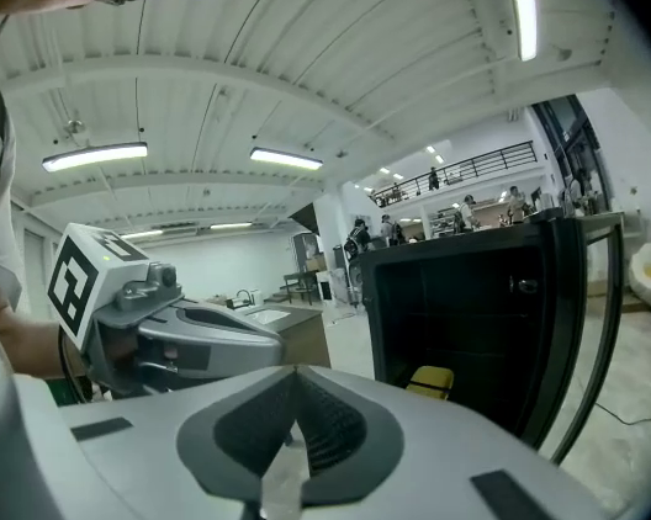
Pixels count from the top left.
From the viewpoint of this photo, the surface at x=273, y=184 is 11.2 feet away.
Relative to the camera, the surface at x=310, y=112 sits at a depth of 6.7 feet.
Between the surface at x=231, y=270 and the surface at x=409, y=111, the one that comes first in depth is the surface at x=409, y=111.
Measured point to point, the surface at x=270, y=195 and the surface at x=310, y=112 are 7.5 feet apart.
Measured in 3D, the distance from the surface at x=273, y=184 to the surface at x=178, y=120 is 6.9 feet.
